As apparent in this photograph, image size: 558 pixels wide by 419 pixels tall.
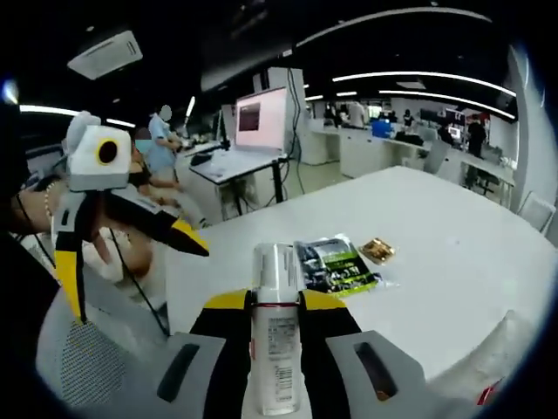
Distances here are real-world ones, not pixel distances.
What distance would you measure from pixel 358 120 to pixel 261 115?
4.056 m

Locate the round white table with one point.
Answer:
(453, 287)

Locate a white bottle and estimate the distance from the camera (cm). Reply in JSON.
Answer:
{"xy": [277, 350], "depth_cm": 8.7}

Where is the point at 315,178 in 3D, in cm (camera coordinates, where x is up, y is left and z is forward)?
(52.2, -63.0, 290.9)

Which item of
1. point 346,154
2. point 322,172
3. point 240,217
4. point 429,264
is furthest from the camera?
point 322,172

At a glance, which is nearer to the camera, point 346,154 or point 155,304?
point 155,304

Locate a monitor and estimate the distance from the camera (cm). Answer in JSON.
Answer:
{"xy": [261, 118], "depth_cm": 62.8}

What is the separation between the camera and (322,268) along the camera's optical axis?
31.8 centimetres

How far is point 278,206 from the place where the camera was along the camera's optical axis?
573 millimetres

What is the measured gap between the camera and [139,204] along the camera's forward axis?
0.519 feet

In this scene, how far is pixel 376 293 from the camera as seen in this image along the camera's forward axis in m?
0.248

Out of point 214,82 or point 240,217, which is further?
point 214,82

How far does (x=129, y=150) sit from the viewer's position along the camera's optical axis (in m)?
0.143

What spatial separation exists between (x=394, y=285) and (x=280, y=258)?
26.1 cm

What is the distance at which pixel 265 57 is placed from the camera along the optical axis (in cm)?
39.0

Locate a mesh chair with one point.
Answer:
(87, 367)

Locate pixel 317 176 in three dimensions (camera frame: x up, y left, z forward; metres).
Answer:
(0.561, -0.686, 2.959)

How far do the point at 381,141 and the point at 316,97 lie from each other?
327.1cm

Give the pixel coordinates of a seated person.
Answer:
(139,249)

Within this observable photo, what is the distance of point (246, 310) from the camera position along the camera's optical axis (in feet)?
0.275

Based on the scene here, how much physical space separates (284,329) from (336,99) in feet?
18.416

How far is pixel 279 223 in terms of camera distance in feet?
1.592
